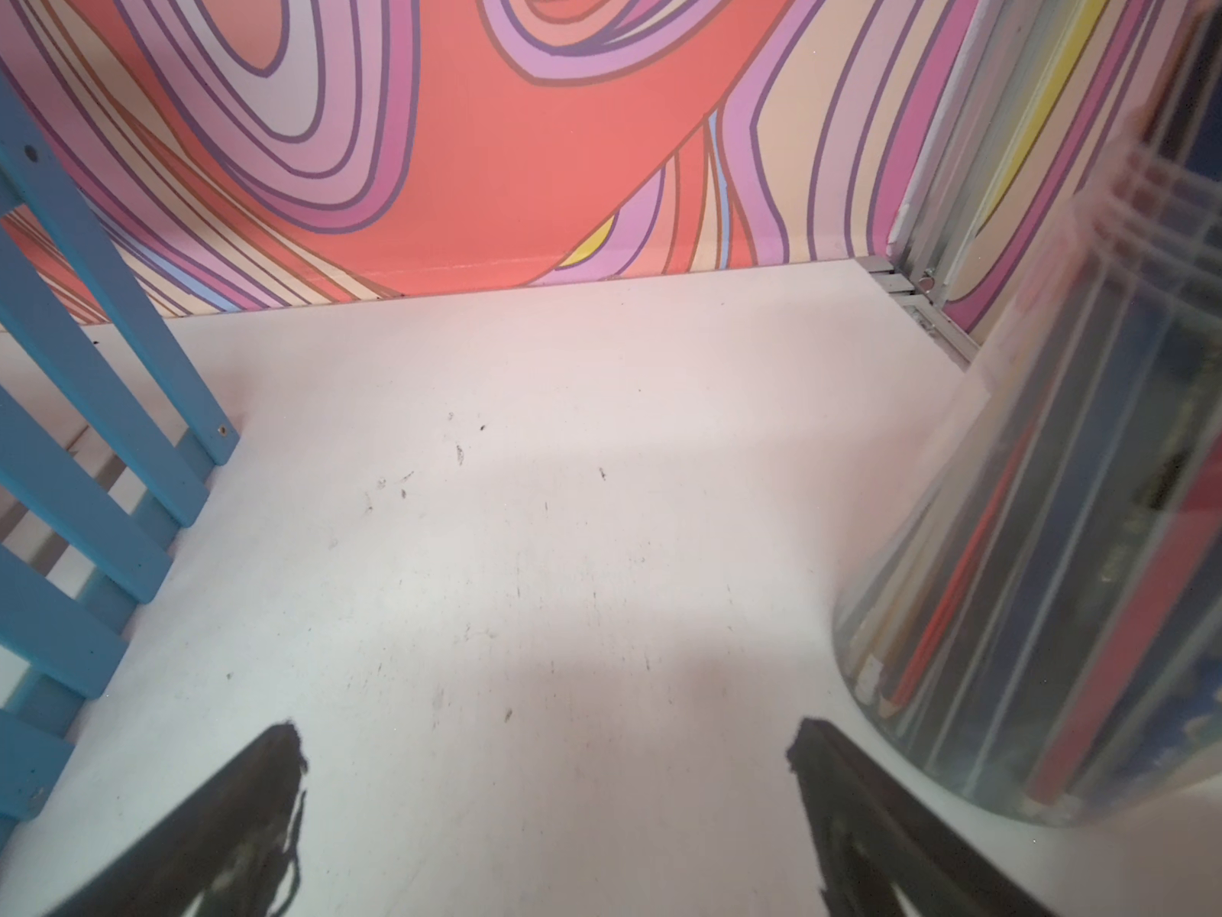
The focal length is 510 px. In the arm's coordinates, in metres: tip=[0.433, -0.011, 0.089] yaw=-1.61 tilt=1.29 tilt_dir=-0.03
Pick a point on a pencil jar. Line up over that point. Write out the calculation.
Pencil jar: at (1113, 517)
Spot straight below the gripper: (572, 863)
Error right in the picture ≈ 0.114 m
Error up in the picture ≈ 0.034 m
Picture right, in the arm's axes = (cos(yaw), sin(yaw)) = (cos(-1.61), sin(-1.61)) = (-0.039, -0.999)
Picture up, in the arm's axes = (-sin(yaw), cos(yaw)) = (0.999, -0.039)
Move = error right × picture right + error up × picture up = 0.114 × (-0.039, -0.999) + 0.034 × (0.999, -0.039) = (0.030, -0.115) m
Target = tip + move = (0.433, -0.011) + (0.030, -0.115) = (0.463, -0.126) m
Length of the move = √(0.030² + (-0.115)²) = 0.119 m
Lined up before moving (within 0.02 m)? 0.119 ≥ 0.02, so no
